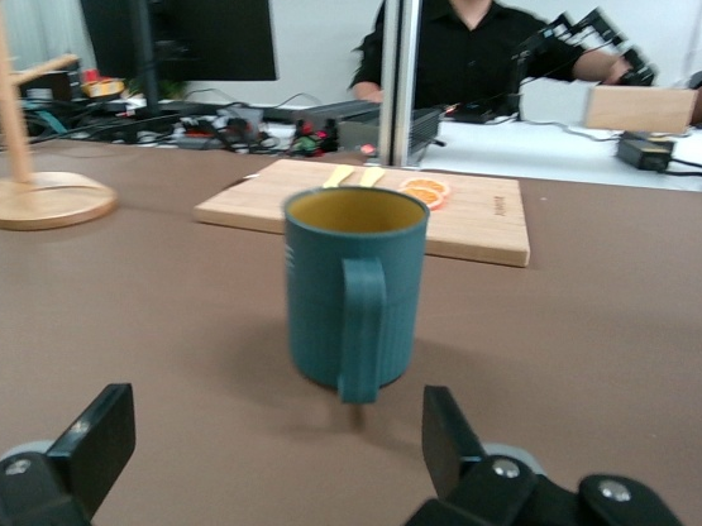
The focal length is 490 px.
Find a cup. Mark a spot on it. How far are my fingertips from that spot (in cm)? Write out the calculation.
Where the fingertips would meet: at (278, 413), depth ~ 16.4 cm
Cup: at (353, 238), depth ~ 24.0 cm
Ahead = object depth - fingertip depth = 24.0 - 16.4 = 7.6 cm
Right of the fingertips ~ 3.2 cm
Down from the fingertips ~ -5.7 cm
Total distance = sqrt(ahead**2 + right**2 + down**2) = sqrt(7.6**2 + 3.2**2 + (-5.7)**2) = 10.0 cm
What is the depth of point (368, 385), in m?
0.24
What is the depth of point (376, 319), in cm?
23.2
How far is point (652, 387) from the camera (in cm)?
27.6
